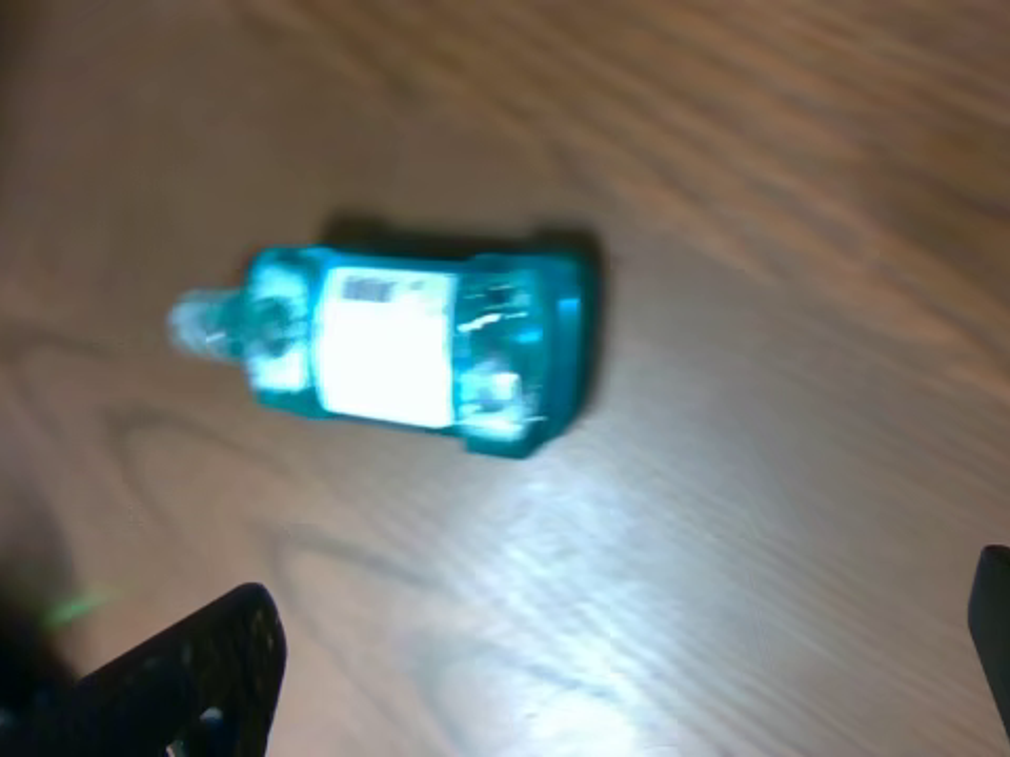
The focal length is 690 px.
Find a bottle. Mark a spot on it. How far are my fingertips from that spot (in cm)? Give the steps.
Where the fingertips would meet: at (602, 625), depth ~ 9.5 cm
Bottle: at (430, 345), depth ~ 24.4 cm
Forward = object depth - fingertip depth = 24.4 - 9.5 = 14.9 cm
Right of the fingertips ~ -6.2 cm
Down from the fingertips ~ -4.5 cm
Straight-line distance = sqrt(forward**2 + right**2 + down**2) = sqrt(14.9**2 + (-6.2)**2 + (-4.5)**2) = 16.8 cm
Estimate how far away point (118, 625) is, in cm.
37.4
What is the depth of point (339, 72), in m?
0.292
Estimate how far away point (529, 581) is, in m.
0.290
